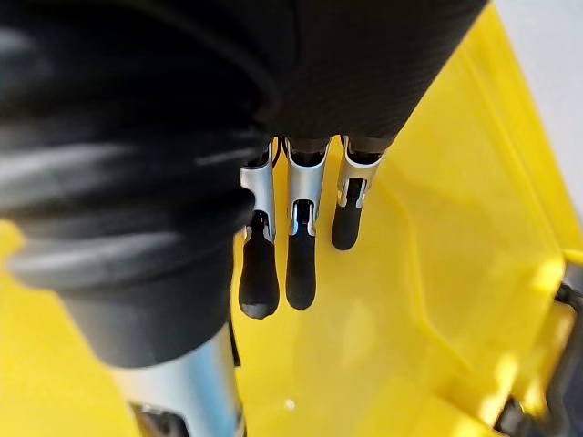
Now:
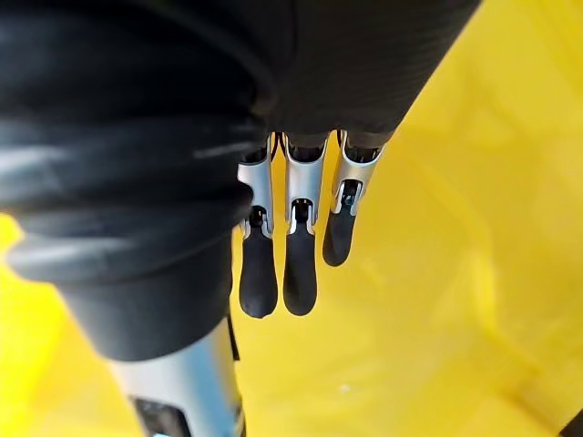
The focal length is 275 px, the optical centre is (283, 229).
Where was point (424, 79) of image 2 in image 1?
on the gripper
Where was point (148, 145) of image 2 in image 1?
on the gripper
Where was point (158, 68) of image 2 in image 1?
on the gripper
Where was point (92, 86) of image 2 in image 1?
on the gripper
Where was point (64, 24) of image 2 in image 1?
on the gripper
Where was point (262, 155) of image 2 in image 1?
on the gripper
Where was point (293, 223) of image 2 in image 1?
moved
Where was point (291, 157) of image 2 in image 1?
on the gripper
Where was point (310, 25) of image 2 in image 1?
on the gripper
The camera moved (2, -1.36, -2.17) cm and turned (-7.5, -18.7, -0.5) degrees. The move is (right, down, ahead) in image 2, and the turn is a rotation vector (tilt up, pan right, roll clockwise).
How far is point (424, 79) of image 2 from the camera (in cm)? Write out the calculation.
Same point in image 1: it moves with the camera, so can't triangulate
Depth by eye ~ 6.8 cm
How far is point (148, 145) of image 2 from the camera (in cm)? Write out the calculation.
Same point in image 1: it moves with the camera, so can't triangulate
Depth by eye ~ 4.9 cm
